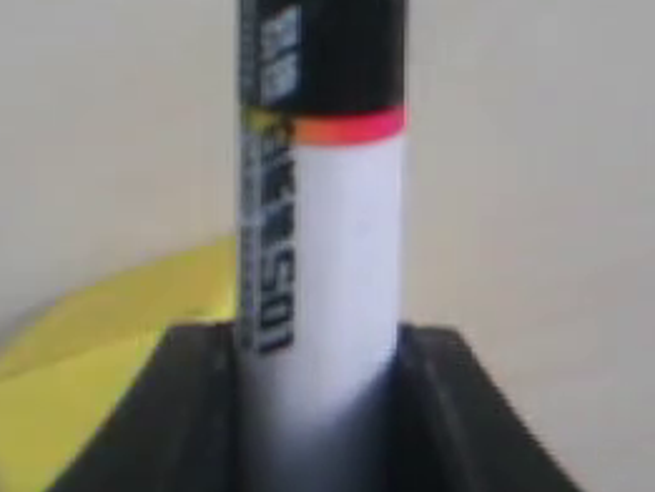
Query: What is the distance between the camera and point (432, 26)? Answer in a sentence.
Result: The photo places point (432, 26) at a depth of 10.0in.
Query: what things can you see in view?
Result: a white and black marker, dark gripper fingers, something yellow
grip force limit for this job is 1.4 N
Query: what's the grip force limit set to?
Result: the grip force limit is 1.4 N.
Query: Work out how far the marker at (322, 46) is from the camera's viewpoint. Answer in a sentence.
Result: The marker at (322, 46) lies at roughly 3.7in from the camera.
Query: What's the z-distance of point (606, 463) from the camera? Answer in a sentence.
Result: Point (606, 463) sits 10.9in from the camera.
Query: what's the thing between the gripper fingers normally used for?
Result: writing or drawing
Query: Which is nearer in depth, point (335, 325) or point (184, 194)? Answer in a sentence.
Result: Of point (335, 325) and point (184, 194), the one in front from the camera's view is point (335, 325).
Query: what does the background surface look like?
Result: a plain, pale beige surface
